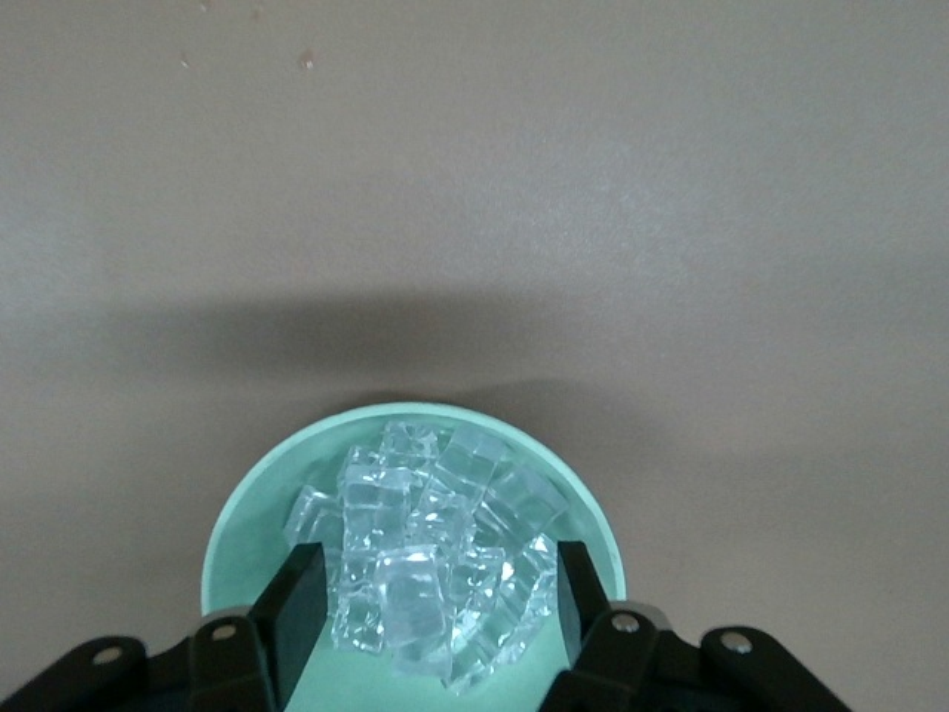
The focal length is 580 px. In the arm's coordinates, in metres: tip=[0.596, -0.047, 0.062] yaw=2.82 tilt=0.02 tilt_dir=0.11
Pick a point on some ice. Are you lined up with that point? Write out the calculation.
Ice: pixel (430, 536)
Going straight down, the gripper lands at: (448, 510)
Offset right in the image ~ -0.007 m
Offset up in the image ~ -0.010 m
Image right, in the arm's axes = (cos(yaw), sin(yaw)) = (cos(2.82), sin(2.82)) = (-0.949, 0.316)
Image up, in the arm's axes = (-sin(yaw), cos(yaw)) = (-0.316, -0.949)
Move = offset right * image right + offset up * image up = -0.007 * (-0.949, 0.316) + (-0.010) * (-0.316, -0.949) = (0.010, 0.007) m
Target = tip + move = (0.596, -0.047) + (0.010, 0.007) = (0.606, -0.040) m
Distance to move = sqrt(0.010**2 + 0.007**2) = 0.012 m
Lined up (within 0.02 m)? 0.012 < 0.02, so yes
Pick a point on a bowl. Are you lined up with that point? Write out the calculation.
Bowl: pixel (245, 512)
Going straight down, the gripper lands at: (448, 510)
Offset right in the image ~ -0.065 m
Offset up in the image ~ 0.008 m
Image right, in the arm's axes = (cos(yaw), sin(yaw)) = (cos(2.82), sin(2.82)) = (-0.949, 0.316)
Image up, in the arm's axes = (-sin(yaw), cos(yaw)) = (-0.316, -0.949)
Move = offset right * image right + offset up * image up = -0.065 * (-0.949, 0.316) + 0.008 * (-0.316, -0.949) = (0.059, -0.028) m
Target = tip + move = (0.596, -0.047) + (0.059, -0.028) = (0.655, -0.075) m
Distance to move = sqrt(0.059**2 + (-0.028)**2) = 0.065 m
Lined up (within 0.02 m)? 0.065 >= 0.02, so no
